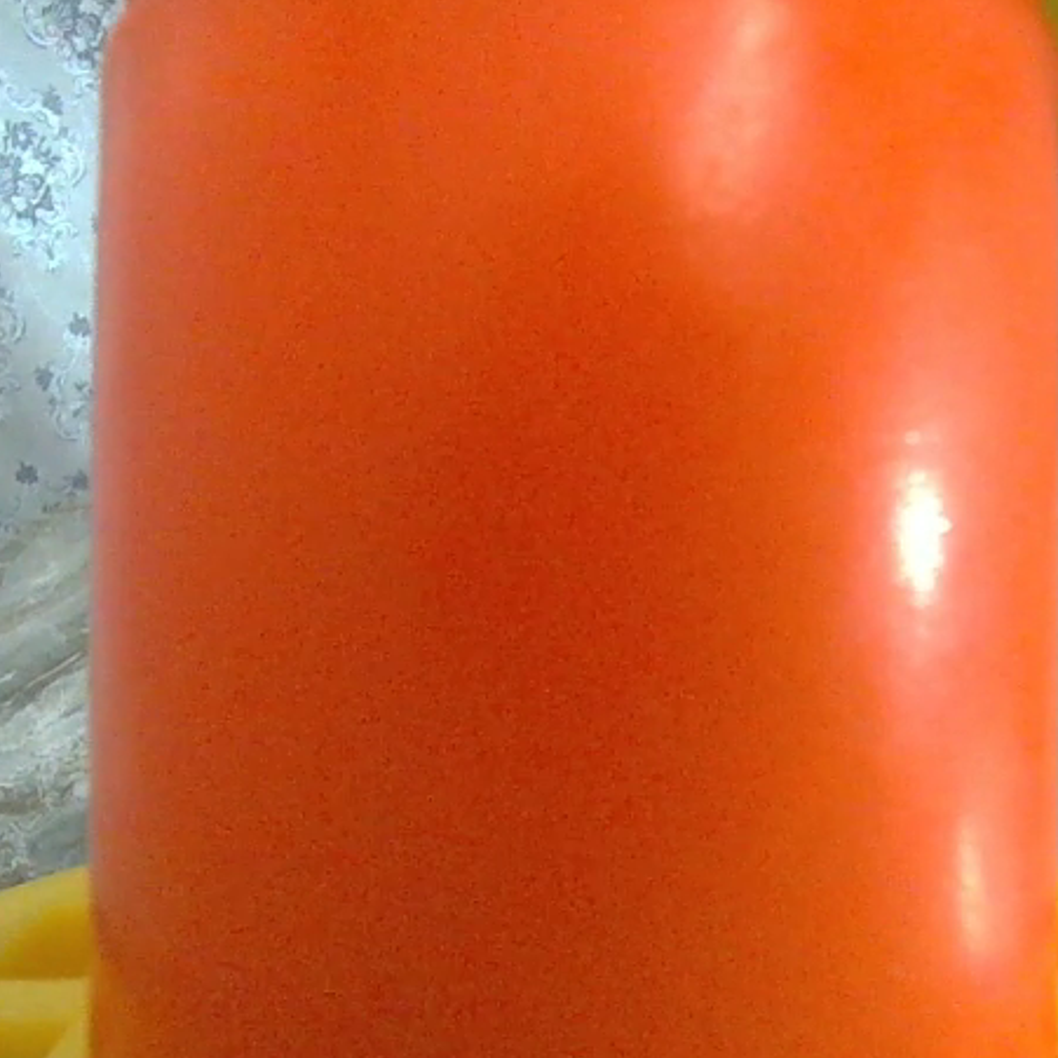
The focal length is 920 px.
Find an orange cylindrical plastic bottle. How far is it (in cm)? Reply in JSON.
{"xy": [578, 395], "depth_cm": 4.6}
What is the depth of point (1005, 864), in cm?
5.1
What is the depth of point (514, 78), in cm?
4.6
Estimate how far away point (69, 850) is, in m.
0.321
